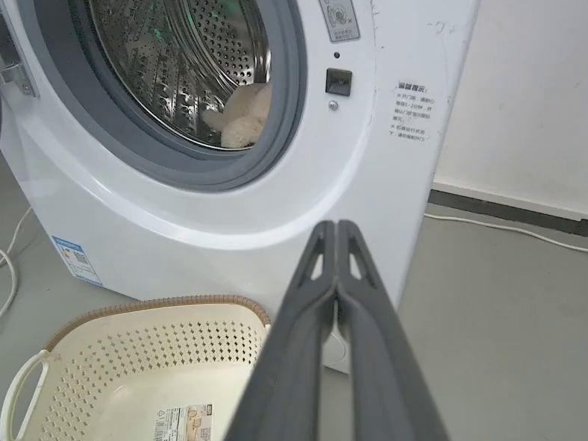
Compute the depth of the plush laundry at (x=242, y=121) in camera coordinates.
49.0 cm
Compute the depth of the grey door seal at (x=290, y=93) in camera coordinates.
33.5 cm
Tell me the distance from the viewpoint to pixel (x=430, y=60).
25.5 cm
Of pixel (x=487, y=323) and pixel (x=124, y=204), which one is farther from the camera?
Pixel (x=487, y=323)
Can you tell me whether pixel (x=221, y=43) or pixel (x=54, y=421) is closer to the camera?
Pixel (x=54, y=421)
